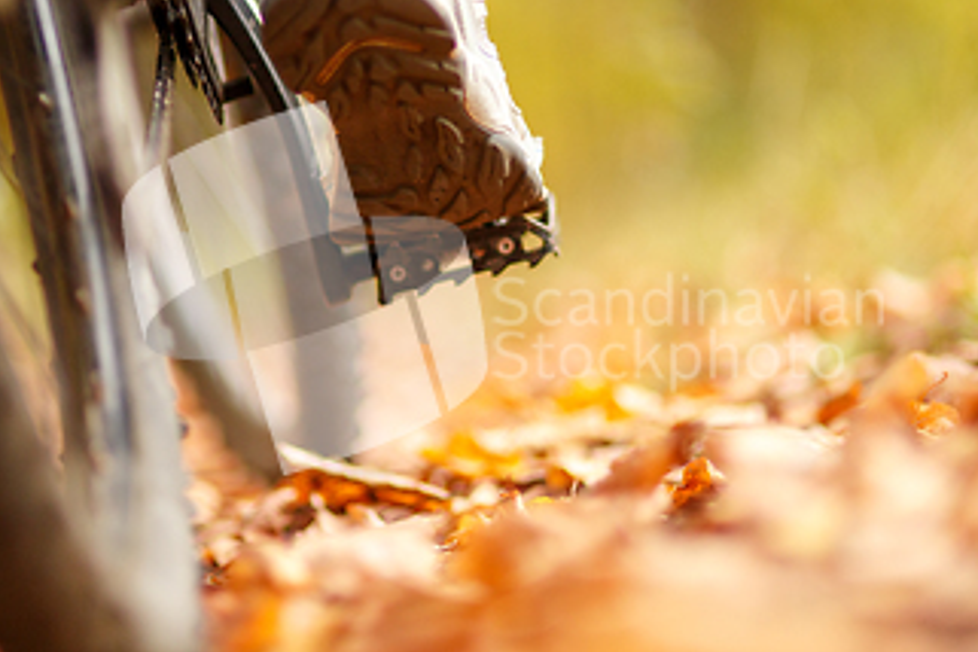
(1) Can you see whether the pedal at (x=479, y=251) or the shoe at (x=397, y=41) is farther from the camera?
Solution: The pedal
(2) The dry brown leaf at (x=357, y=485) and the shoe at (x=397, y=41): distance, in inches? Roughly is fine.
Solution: 9 inches
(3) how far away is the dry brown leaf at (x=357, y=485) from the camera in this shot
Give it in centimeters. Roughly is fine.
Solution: 53 centimeters
